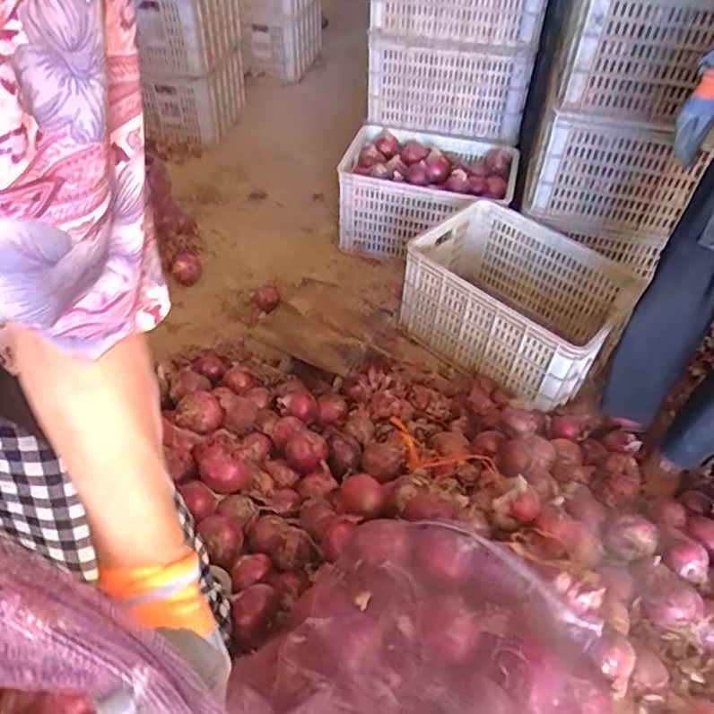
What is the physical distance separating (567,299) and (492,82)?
693mm

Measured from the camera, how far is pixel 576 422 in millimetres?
1437

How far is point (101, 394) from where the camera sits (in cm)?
33.2

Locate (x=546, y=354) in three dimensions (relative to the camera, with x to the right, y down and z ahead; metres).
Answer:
(0.441, -0.005, 1.330)

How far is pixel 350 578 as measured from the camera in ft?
2.622

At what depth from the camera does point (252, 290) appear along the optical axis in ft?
5.750

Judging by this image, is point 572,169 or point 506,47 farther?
point 506,47

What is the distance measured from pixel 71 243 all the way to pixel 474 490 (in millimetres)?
1013

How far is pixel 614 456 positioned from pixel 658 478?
0.176 metres

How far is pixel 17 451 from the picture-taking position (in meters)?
0.468

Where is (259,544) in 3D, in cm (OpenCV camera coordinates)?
(-17.1, 33.0, 100.4)

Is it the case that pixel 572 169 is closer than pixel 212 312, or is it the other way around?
pixel 572 169

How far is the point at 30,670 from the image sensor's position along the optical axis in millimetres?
327

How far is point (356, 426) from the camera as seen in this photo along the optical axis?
131.5cm

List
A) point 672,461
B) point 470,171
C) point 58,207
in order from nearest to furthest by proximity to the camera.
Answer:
point 58,207 → point 672,461 → point 470,171

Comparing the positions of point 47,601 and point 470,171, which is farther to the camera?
point 470,171

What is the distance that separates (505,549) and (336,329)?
75.1 cm

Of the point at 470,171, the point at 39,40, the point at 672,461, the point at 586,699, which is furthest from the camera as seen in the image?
the point at 470,171

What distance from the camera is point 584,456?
129.3 centimetres

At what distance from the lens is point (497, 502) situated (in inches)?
37.96

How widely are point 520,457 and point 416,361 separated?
51.0 centimetres

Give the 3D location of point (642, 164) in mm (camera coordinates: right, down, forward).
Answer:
(695, -468, 1392)

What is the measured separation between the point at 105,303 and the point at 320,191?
6.750 ft
